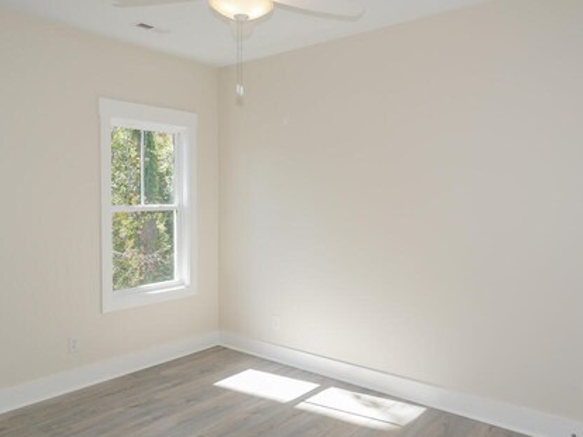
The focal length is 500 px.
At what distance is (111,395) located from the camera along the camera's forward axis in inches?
143

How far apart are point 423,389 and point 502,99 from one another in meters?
2.00

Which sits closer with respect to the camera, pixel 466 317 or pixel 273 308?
pixel 466 317

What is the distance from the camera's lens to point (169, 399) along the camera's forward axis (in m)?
3.56

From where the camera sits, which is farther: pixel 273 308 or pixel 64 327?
pixel 273 308

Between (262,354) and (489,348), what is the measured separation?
79.8 inches

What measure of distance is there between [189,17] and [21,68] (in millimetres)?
1167

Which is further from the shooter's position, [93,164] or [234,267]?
[234,267]

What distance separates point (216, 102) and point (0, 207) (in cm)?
213

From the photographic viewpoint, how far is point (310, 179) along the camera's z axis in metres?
4.08

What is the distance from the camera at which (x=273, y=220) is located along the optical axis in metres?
4.36

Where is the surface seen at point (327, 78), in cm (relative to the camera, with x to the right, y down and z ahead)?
(28, -109, 392)

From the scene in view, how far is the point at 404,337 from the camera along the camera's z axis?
11.7 ft

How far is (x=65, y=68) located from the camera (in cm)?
363

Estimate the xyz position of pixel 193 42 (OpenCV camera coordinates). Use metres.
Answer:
(-0.76, -1.37, 3.96)

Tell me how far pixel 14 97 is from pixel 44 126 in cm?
25

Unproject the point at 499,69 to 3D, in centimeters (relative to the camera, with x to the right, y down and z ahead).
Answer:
(128, -91, 307)

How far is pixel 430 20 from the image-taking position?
132 inches

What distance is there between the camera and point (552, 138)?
288 centimetres

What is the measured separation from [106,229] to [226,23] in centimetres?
178

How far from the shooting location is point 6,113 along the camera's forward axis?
10.9ft
